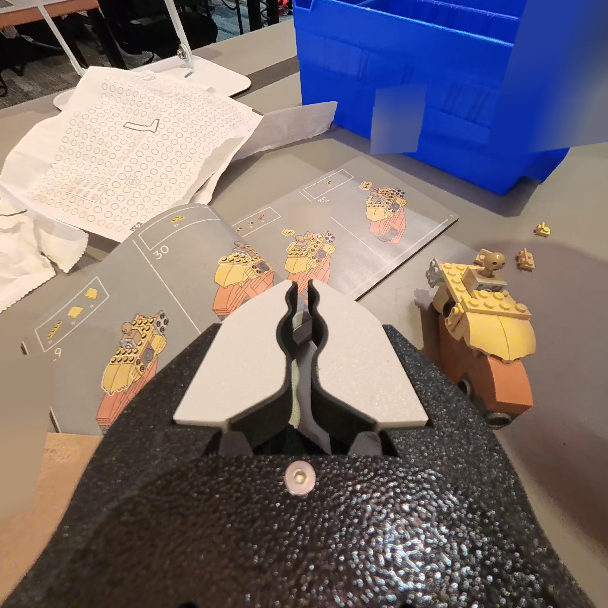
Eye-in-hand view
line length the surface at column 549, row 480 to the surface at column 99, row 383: 26.2 cm.
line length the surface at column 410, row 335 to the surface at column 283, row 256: 11.5 cm.
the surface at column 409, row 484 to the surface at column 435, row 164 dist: 31.8 cm.
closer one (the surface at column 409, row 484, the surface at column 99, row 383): The surface at column 409, row 484.
